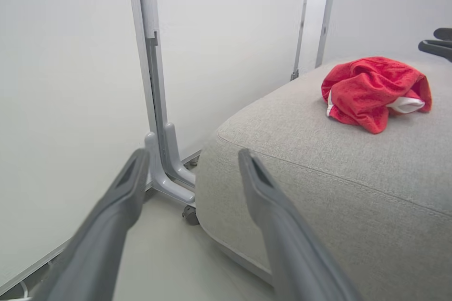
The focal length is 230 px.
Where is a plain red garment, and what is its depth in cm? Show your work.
Pixel: (365, 83)
Edges: (366, 57), (385, 127)
Span in the image = sqrt((385 - 366)^2 + (127 - 57)^2) = 73 px
Real span: about 11.3 cm
Depth = focal length * real span / span in the image = 230 * 11.3 / 73 = 35.6 cm
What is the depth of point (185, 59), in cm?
70.0
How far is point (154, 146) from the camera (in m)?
0.69
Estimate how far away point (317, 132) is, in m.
0.37
